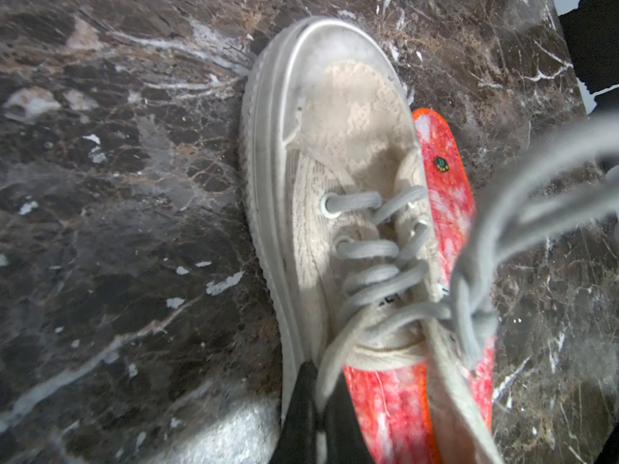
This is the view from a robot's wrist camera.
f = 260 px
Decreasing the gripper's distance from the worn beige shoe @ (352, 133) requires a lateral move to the right.
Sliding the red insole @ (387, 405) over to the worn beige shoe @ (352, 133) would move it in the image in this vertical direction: up.
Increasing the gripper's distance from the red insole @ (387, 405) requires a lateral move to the left.
